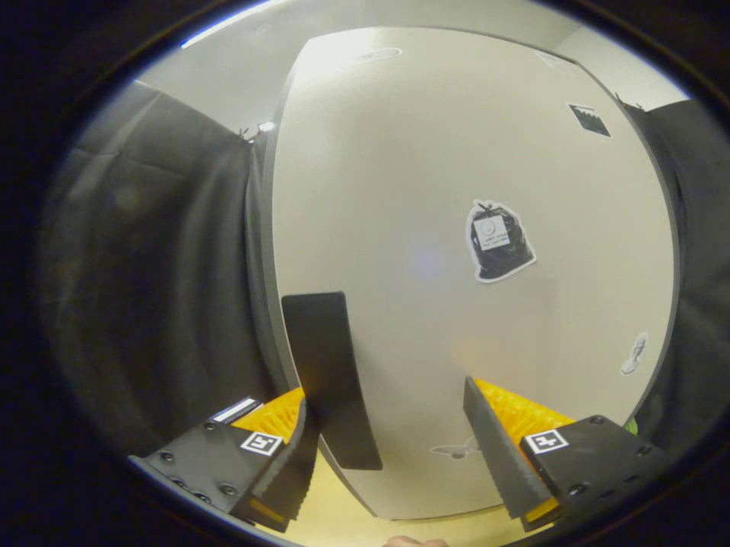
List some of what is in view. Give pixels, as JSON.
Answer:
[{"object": "pale shoe cabinet door", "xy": [464, 191]}, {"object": "light floor", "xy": [341, 521]}, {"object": "flat dark handle", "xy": [330, 379]}]

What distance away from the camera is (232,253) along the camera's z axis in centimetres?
76.3

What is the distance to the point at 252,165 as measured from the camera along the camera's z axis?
2.686 ft

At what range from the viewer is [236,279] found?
0.771 m

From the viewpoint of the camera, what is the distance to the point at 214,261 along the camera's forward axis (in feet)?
2.326

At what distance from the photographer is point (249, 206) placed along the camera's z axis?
0.810 metres

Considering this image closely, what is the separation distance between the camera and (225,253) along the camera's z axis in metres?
0.741
